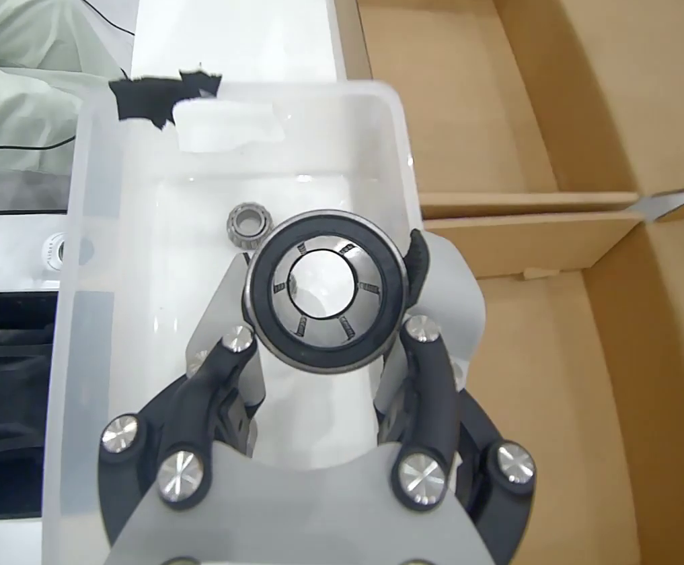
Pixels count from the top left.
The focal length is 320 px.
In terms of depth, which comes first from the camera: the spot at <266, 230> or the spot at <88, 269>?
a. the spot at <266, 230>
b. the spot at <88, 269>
b
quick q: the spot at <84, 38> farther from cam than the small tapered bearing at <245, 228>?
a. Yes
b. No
a
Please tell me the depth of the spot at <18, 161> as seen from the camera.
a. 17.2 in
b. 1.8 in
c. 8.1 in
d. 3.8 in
a
